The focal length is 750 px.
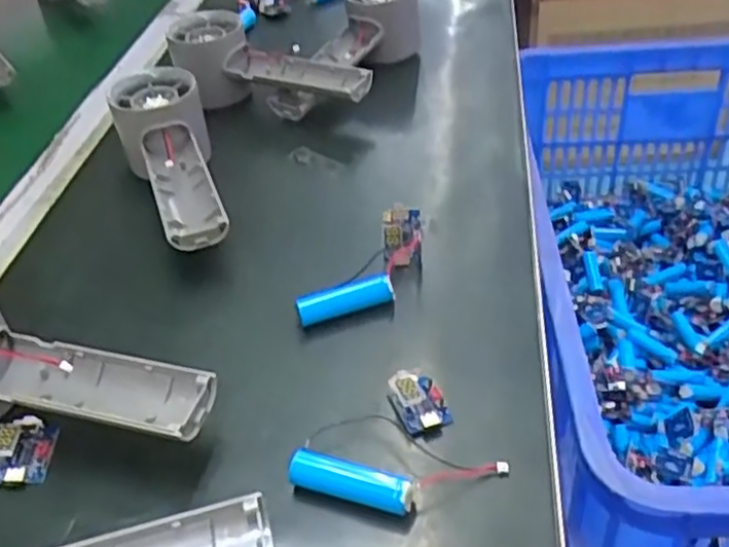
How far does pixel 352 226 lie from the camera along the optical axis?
0.467 meters

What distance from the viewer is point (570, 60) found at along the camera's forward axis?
2.705 feet

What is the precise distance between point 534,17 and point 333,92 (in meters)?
1.054

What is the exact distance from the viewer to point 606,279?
80.9cm

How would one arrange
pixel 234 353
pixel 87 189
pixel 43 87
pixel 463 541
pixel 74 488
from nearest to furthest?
pixel 463 541 < pixel 74 488 < pixel 234 353 < pixel 87 189 < pixel 43 87

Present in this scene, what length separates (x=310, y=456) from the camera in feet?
1.014

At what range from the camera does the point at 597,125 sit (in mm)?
860

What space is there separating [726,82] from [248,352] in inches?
27.66

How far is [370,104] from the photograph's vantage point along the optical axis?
56.9 cm

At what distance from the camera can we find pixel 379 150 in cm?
50.2

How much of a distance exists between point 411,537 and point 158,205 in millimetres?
234

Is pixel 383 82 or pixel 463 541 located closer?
pixel 463 541

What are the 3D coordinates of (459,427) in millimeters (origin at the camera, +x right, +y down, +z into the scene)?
(42, 68, 331)

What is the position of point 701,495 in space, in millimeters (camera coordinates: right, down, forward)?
(183, 120, 404)

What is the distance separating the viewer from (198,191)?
1.427ft

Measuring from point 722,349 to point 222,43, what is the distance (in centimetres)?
52.2

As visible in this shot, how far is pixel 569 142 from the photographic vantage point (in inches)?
34.72

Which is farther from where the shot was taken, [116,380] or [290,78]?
[290,78]

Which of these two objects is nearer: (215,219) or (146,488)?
(146,488)

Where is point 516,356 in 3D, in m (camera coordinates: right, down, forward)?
(0.073, 0.040, 0.359)

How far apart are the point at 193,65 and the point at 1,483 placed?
1.083ft

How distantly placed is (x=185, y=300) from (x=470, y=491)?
18.5cm

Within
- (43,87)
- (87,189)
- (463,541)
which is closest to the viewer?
(463,541)
